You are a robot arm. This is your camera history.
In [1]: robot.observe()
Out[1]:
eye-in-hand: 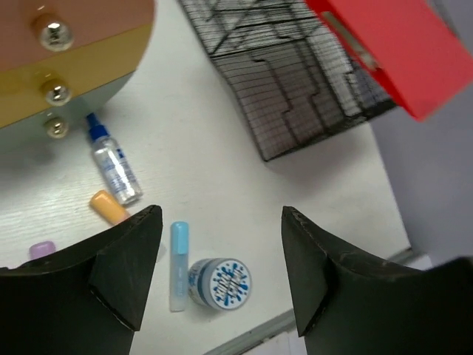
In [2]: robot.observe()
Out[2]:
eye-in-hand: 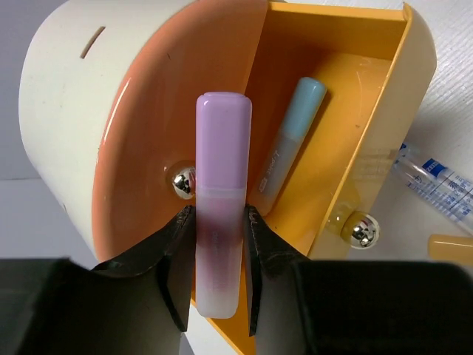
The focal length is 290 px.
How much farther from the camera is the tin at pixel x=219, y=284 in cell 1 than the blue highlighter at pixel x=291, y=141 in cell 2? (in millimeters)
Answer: 132 mm
